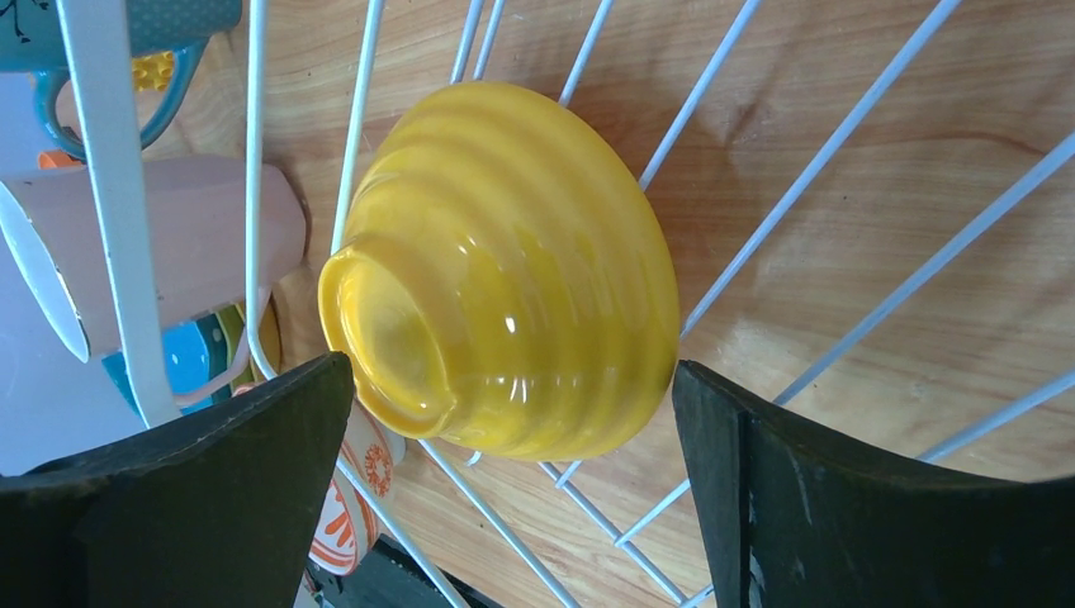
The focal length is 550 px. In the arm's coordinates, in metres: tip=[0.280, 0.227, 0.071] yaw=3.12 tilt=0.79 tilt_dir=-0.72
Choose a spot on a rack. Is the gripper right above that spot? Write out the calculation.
Rack: pixel (99, 56)
Spot straight below the gripper: (510, 366)
Offset right in the picture ≈ -0.057 m
Offset up in the picture ≈ 0.079 m
Picture right, in the arm's axes = (cos(yaw), sin(yaw)) = (cos(3.12), sin(3.12)) = (-1.000, 0.022)
Picture up, in the arm's axes = (-sin(yaw), cos(yaw)) = (-0.022, -1.000)
Move = offset right × picture right + offset up × picture up = -0.057 × (-1.000, 0.022) + 0.079 × (-0.022, -1.000) = (0.055, -0.080) m
Target = tip + move = (0.280, 0.227) + (0.055, -0.080) = (0.335, 0.147) m
Distance to move = √(0.055² + (-0.080)²) = 0.097 m
Lined up (within 0.02 m)? 0.097 ≥ 0.02, so no
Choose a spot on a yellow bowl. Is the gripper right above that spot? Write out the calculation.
Yellow bowl: pixel (498, 297)
Spot straight below the gripper: (510, 366)
Offset right in the picture ≈ 0.007 m (as if seen from straight overhead; perspective puts the point's pixel left of the landing spot)
Offset up in the picture ≈ 0.026 m
Picture right, in the arm's axes = (cos(yaw), sin(yaw)) = (cos(3.12), sin(3.12)) = (-1.000, 0.022)
Picture up, in the arm's axes = (-sin(yaw), cos(yaw)) = (-0.022, -1.000)
Move = offset right × picture right + offset up × picture up = 0.007 × (-1.000, 0.022) + 0.026 × (-0.022, -1.000) = (-0.008, -0.026) m
Target = tip + move = (0.280, 0.227) + (-0.008, -0.026) = (0.272, 0.201) m
Distance to move = √((-0.008)² + (-0.026)²) = 0.027 m
Lined up (within 0.02 m)? 0.027 ≥ 0.02, so no
